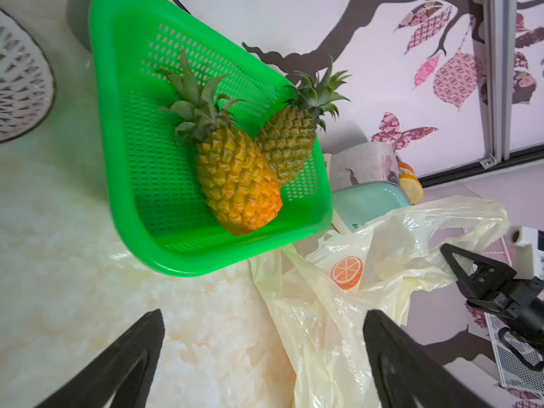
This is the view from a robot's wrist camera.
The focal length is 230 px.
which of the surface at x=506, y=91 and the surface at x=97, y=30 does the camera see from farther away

the surface at x=506, y=91

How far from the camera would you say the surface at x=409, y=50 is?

~48.4 cm

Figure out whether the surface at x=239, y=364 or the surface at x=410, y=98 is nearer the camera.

the surface at x=239, y=364

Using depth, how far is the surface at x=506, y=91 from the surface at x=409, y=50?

~24.2 cm

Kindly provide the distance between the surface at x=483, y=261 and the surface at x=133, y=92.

~55.8 cm

